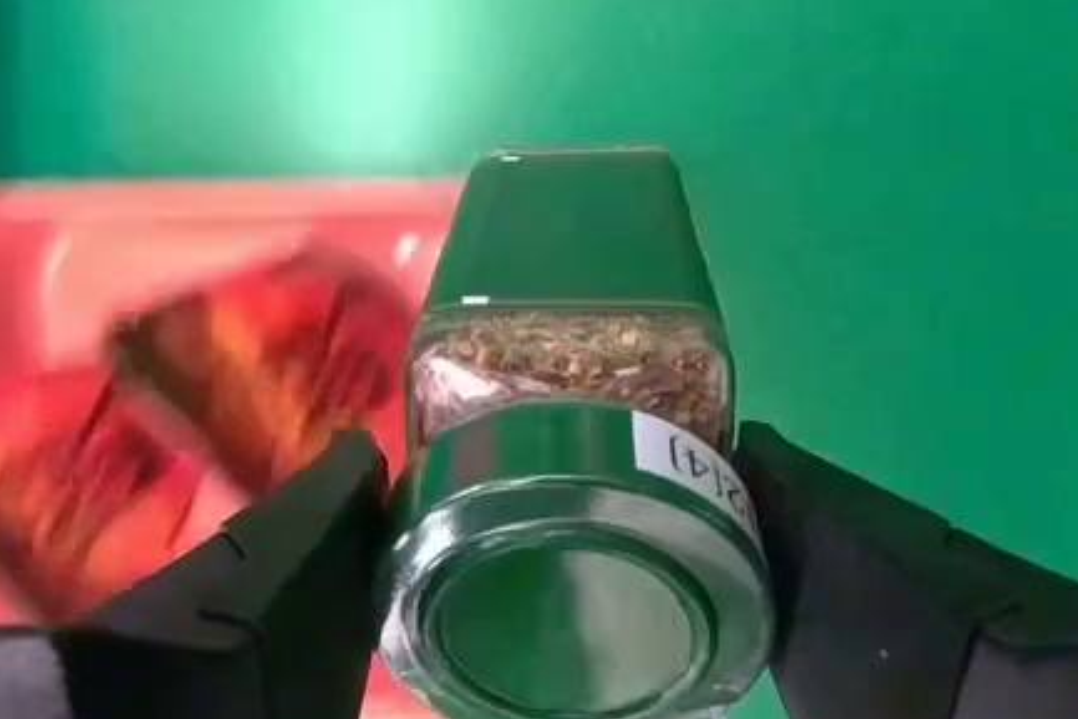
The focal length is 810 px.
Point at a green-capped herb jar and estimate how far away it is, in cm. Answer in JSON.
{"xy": [578, 628], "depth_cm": 8.4}
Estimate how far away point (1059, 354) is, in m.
0.26
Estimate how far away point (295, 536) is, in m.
0.07
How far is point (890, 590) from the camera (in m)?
0.07
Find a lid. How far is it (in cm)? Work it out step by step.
Position in the image: (573, 232)
Edges: (451, 230), (692, 228)
Size in pixels = √((692 - 451)² + (230 - 228)²) = 241 px
Actual size ≈ 3.6 cm
Distance from the camera = focal length · actual size / size in pixels = 810 · 3.6 / 241 = 12.1 cm
